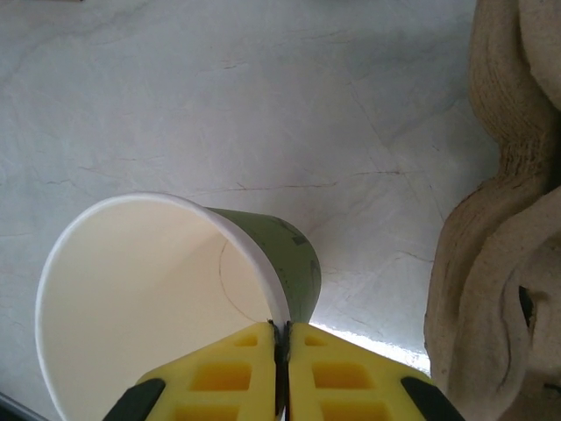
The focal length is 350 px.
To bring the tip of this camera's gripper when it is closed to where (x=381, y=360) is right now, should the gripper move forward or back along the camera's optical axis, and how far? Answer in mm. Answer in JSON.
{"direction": "back", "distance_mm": 24}

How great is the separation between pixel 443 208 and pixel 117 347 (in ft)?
0.559

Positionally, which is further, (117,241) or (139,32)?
(139,32)

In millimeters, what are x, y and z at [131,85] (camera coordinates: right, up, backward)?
(-108, 94, -256)

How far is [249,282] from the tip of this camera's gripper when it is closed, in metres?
0.100

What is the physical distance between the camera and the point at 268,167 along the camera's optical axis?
221 millimetres

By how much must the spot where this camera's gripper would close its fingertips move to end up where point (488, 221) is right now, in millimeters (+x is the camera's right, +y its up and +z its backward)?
(62, 32, -10)

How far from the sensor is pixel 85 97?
0.274 metres

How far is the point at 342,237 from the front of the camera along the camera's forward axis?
0.208m

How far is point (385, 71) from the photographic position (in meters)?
0.191

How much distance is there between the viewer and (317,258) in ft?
0.704

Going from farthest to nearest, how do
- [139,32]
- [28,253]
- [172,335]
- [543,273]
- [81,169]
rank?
[28,253] → [81,169] → [139,32] → [172,335] → [543,273]

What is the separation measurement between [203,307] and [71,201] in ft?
0.621

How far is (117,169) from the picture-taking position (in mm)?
269

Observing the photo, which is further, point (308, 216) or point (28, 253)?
point (28, 253)

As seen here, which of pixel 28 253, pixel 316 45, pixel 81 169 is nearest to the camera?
pixel 316 45

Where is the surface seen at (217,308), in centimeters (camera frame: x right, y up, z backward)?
(-3.1, -5.1, -18.0)

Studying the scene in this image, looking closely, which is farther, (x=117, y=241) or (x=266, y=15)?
(x=266, y=15)

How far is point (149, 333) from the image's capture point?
5.73 inches

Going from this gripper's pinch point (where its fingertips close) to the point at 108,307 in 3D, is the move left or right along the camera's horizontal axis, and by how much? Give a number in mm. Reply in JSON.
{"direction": "left", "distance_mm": 66}

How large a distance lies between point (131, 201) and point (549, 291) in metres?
0.141

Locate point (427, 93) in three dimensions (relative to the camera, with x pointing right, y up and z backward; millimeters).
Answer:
(81, 63, -184)

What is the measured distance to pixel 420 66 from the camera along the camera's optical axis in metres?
0.184

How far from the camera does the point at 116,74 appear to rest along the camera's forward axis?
0.261 meters

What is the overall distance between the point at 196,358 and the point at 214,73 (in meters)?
0.203

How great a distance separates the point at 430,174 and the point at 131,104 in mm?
214

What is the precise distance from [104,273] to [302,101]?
14.6 centimetres
